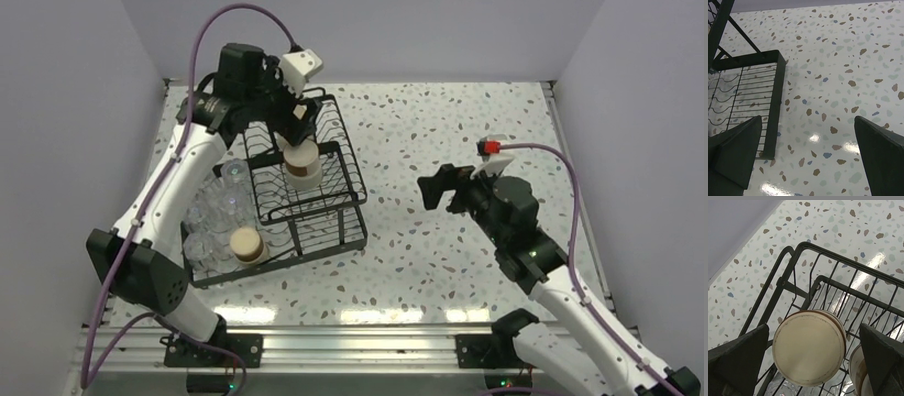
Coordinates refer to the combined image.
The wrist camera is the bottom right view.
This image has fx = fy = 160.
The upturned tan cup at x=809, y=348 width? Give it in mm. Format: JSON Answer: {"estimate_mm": 66}
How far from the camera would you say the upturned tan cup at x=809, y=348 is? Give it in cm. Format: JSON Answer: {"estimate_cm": 13.7}
